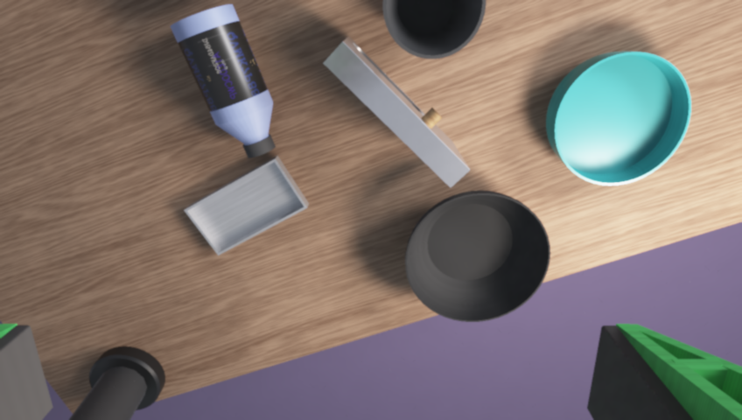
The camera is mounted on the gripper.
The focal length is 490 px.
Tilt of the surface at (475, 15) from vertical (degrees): 10
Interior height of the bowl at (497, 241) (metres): 0.044
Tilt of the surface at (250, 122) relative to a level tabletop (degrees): 38
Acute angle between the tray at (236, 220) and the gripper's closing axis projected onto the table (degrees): 29
